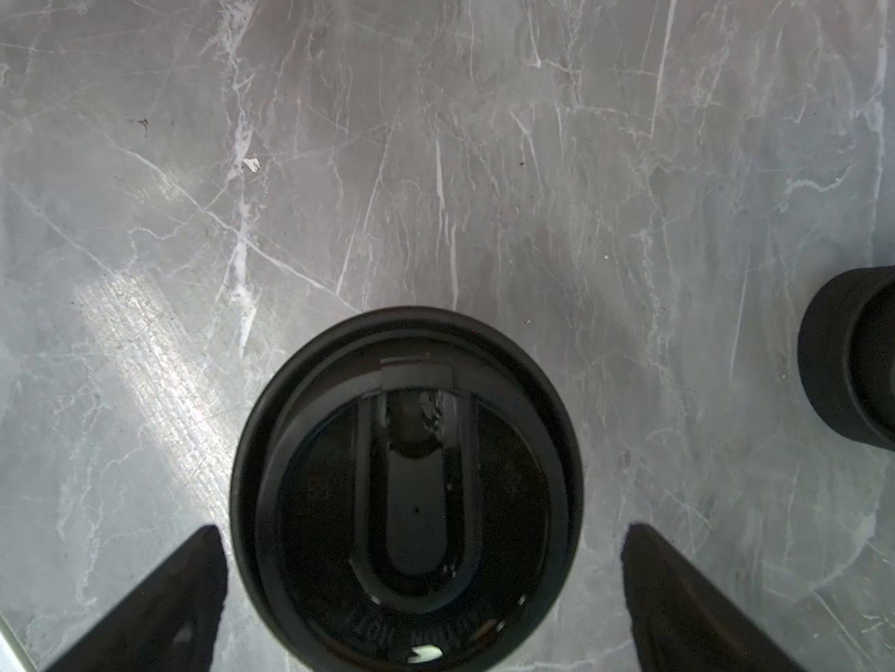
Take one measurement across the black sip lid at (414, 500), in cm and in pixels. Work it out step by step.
True span ~ 8.6 cm
Edge pixels: (232, 500), (581, 500)
Span in pixels = 581 - 232 = 349 px
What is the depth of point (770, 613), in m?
0.24
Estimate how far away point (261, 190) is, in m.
0.22
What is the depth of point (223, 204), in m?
0.22
